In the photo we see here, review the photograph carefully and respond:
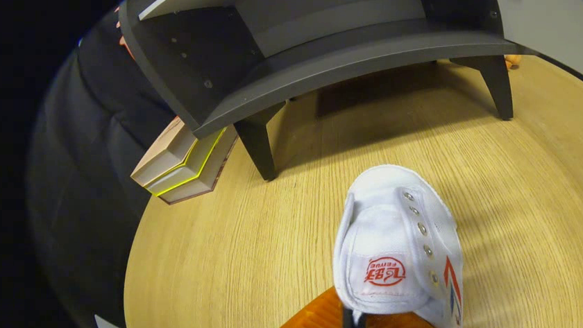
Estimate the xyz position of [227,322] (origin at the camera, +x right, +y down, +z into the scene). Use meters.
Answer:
(-0.082, 0.177, 0.174)

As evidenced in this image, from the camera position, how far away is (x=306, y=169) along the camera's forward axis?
0.285 meters

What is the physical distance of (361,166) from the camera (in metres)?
0.241

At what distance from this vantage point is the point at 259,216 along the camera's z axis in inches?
10.37

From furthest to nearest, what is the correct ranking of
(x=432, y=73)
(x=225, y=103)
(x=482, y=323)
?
(x=432, y=73)
(x=225, y=103)
(x=482, y=323)

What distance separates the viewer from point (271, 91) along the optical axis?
0.190 metres

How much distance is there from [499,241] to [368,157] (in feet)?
0.564

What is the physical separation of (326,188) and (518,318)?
234 millimetres

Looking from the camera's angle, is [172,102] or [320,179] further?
[320,179]

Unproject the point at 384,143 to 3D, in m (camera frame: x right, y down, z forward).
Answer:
(0.108, -0.030, 0.250)

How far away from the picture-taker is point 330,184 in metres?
0.245

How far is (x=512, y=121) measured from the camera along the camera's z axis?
171mm

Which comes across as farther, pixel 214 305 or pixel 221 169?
pixel 221 169

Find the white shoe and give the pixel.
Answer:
(396,245)

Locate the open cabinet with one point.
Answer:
(332, 44)

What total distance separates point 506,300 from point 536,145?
0.191m

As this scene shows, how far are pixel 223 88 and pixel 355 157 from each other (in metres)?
0.197

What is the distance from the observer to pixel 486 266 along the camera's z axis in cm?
10.1

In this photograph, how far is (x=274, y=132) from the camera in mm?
404

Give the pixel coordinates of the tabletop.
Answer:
(561, 210)
